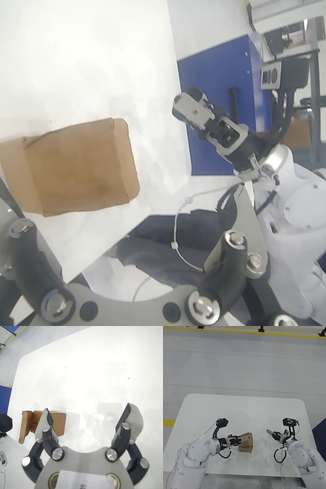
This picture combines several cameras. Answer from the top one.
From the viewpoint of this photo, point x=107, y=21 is 35.9 centimeters away.
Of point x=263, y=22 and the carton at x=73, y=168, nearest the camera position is the carton at x=73, y=168.
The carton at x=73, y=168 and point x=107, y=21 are 33.5 centimeters apart.
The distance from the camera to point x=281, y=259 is 36.7 centimeters.
